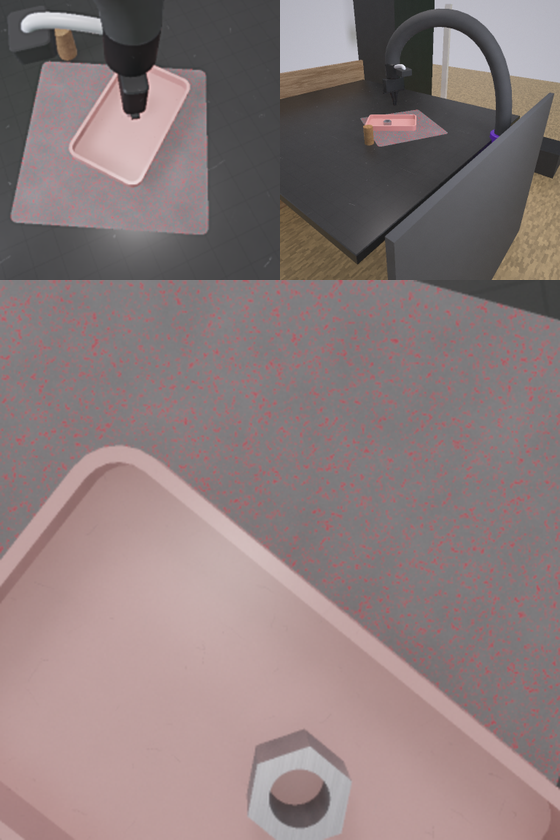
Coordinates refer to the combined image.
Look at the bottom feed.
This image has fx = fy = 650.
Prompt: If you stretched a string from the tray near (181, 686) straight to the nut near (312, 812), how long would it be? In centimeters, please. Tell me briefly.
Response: From the tray near (181, 686) to the nut near (312, 812) it is 6cm.

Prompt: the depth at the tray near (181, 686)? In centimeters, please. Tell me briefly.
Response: The depth of the tray near (181, 686) is 23cm.

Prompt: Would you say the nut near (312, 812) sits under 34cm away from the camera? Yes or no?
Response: Yes

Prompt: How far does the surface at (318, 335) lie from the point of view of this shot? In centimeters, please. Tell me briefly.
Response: The surface at (318, 335) is at a depth of 23cm.

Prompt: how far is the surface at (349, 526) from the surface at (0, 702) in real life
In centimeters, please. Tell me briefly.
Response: The distance separating the surface at (0, 702) and the surface at (349, 526) is roughly 14cm.

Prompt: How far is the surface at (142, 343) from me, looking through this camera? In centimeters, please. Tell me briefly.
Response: The camera is separated from the surface at (142, 343) by 22cm.

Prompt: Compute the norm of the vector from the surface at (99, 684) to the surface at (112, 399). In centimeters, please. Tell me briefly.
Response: The 3D distance between the surface at (99, 684) and the surface at (112, 399) comes to 10cm.

